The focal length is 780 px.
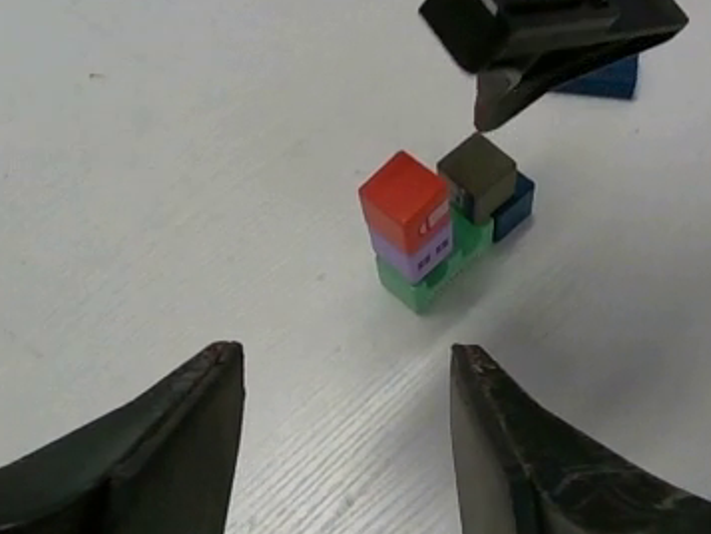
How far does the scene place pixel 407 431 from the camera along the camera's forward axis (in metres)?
0.390

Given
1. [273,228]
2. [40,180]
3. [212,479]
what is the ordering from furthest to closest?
[40,180] > [273,228] > [212,479]

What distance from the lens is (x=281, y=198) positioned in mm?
462

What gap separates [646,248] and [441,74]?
0.167 m

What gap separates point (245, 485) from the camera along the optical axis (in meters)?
0.389

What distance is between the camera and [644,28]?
0.712 ft

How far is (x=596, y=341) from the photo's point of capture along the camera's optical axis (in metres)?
0.398

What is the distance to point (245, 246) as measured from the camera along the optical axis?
0.451 metres

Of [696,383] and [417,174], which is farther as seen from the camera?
[696,383]

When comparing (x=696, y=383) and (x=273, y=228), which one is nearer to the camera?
(x=696, y=383)

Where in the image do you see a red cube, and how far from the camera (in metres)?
(405, 200), 0.346 metres

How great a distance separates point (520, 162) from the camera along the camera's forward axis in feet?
1.484

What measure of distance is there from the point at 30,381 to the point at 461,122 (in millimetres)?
287

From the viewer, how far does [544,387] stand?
1.282ft

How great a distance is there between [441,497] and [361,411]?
5.8 centimetres

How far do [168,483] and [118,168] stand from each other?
16.47 inches

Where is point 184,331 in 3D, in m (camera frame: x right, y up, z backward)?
(-0.094, -0.036, -0.431)

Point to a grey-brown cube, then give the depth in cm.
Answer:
(480, 168), 38.5 cm

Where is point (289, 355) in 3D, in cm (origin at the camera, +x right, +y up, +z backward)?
(-3.5, -4.7, -41.7)
